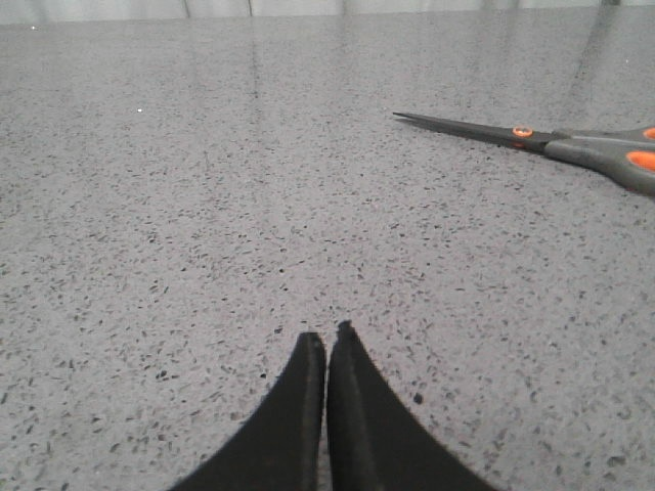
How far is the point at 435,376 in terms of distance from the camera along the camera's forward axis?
16.3cm

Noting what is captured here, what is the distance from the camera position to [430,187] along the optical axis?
0.857ft

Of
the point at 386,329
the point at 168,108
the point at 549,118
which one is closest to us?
the point at 386,329

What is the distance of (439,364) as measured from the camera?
0.548 feet

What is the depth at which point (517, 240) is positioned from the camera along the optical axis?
0.221 metres

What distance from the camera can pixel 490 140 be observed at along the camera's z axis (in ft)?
0.998

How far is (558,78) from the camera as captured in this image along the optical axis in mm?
390

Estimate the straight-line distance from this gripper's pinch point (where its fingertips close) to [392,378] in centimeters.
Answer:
5.4

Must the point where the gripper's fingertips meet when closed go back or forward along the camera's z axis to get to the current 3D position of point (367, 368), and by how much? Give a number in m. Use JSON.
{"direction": "back", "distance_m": 0.021}

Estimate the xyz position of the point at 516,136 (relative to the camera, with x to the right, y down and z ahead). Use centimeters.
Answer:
(10.8, -5.1, 29.2)

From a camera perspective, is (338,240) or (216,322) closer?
(216,322)

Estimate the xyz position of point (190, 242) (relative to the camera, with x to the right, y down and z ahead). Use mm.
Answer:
(-61, 8, 226)

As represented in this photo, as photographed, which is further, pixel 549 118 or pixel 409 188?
pixel 549 118

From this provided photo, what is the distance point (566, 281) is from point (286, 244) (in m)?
0.115

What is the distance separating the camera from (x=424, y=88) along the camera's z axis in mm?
382

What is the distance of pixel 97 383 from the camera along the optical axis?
16.5 cm

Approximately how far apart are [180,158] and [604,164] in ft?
0.760

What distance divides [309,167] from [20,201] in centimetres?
15.0

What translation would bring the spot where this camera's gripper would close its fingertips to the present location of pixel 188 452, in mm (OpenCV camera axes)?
(-39, 32, 28)

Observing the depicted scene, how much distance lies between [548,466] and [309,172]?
18.3cm

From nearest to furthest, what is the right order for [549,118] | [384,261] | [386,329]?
[386,329], [384,261], [549,118]

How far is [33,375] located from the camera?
0.168 meters

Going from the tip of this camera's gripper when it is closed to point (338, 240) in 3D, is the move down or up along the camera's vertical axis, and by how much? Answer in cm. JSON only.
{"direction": "up", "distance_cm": 2.6}

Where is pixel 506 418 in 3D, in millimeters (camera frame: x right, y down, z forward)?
(53, 57, 151)

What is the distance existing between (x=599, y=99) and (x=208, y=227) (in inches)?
11.22

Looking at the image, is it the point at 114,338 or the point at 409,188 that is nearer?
the point at 114,338

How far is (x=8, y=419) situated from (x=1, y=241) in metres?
0.105
